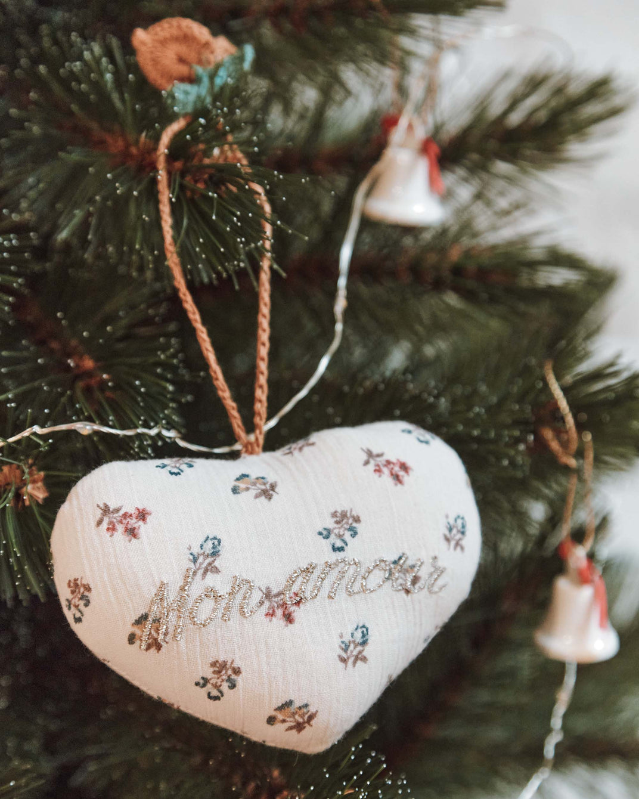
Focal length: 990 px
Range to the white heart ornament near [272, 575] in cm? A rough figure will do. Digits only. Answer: 24
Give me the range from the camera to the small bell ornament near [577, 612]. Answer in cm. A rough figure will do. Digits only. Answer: 30
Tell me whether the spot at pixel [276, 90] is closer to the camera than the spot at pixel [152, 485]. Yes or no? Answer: no
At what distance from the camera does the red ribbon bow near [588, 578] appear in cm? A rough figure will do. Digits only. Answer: 31
